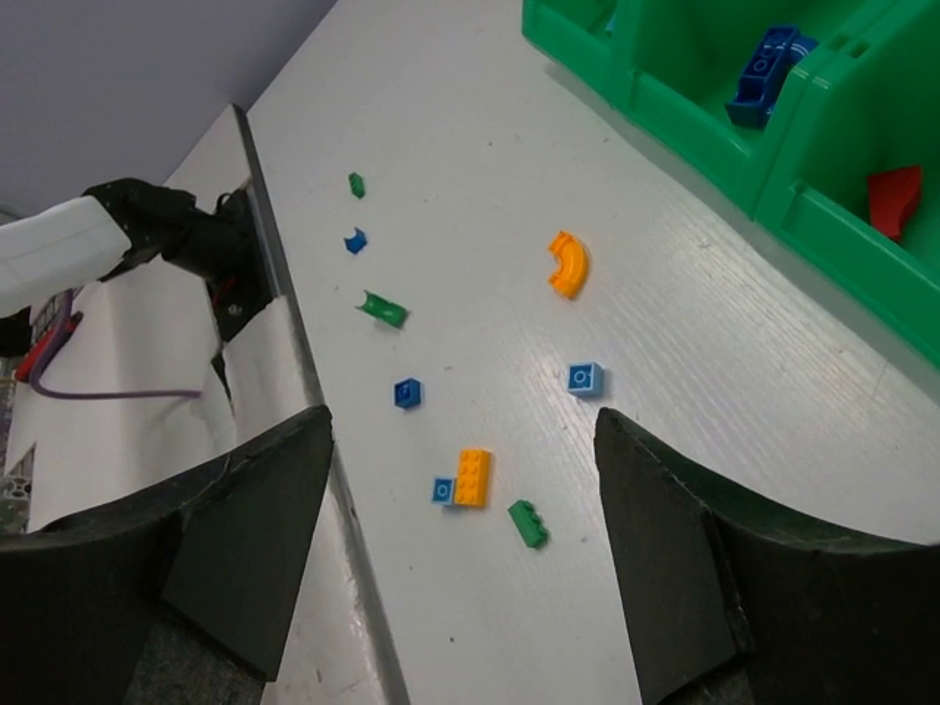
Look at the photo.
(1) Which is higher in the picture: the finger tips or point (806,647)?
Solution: the finger tips
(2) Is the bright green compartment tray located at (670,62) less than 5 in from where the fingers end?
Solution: no
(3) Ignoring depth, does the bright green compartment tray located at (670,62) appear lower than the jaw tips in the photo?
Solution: no
